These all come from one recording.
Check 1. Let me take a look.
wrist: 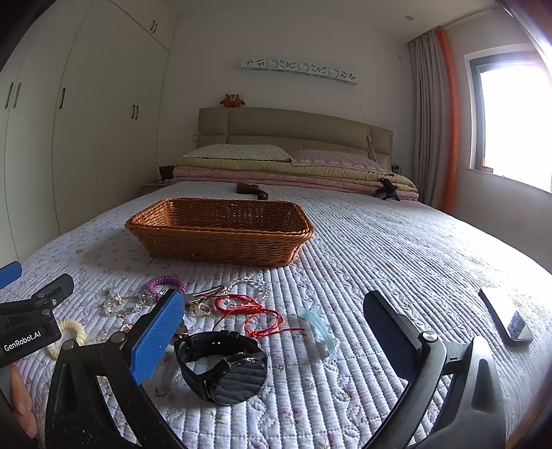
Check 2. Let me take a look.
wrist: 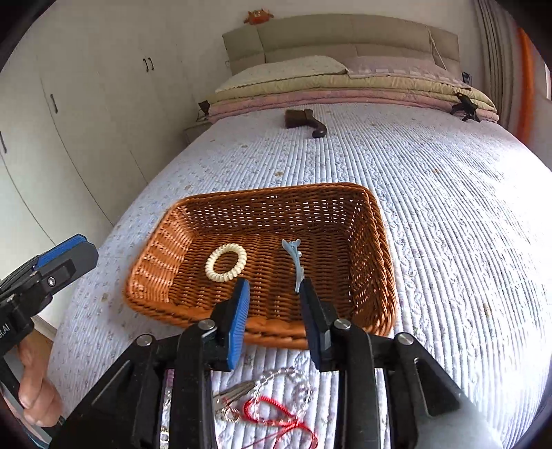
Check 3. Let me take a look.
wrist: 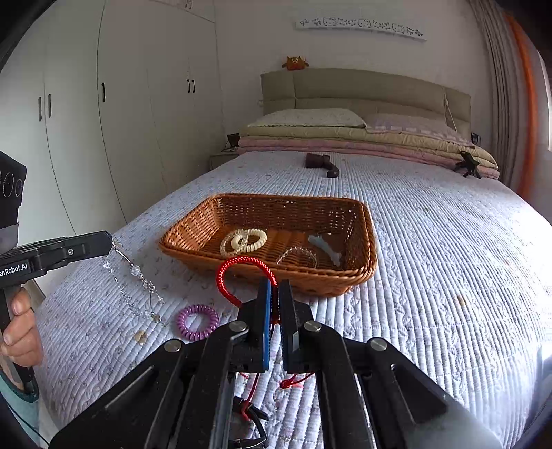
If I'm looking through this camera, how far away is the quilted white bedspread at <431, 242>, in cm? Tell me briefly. The quilted white bedspread at <431, 242> sits about 32.4cm away.
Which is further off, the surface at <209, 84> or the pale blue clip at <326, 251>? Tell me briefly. the surface at <209, 84>
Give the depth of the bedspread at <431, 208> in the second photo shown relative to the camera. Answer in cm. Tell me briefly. Depth: 27.5cm.
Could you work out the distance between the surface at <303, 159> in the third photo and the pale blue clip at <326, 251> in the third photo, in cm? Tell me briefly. Around 72.4cm, point to point.
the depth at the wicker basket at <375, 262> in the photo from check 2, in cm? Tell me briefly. It's about 17.0cm away.
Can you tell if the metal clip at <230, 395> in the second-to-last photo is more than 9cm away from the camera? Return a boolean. true
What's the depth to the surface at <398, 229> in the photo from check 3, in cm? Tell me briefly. I'd estimate 37.0cm.
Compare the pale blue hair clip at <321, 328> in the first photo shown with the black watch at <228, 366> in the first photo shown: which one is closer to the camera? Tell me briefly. the black watch
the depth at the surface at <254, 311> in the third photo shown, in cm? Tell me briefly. Estimated at 9.1cm.
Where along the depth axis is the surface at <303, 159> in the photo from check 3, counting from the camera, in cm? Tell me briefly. 92.5cm from the camera.
